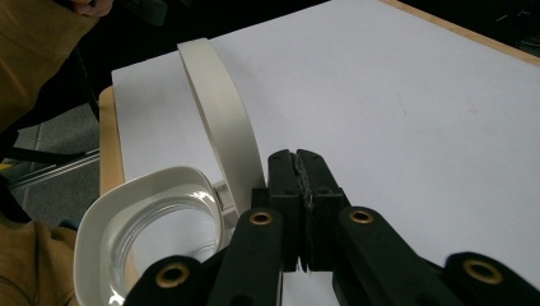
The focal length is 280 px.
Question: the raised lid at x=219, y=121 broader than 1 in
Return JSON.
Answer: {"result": false}

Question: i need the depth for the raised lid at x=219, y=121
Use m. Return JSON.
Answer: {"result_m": 0.090}

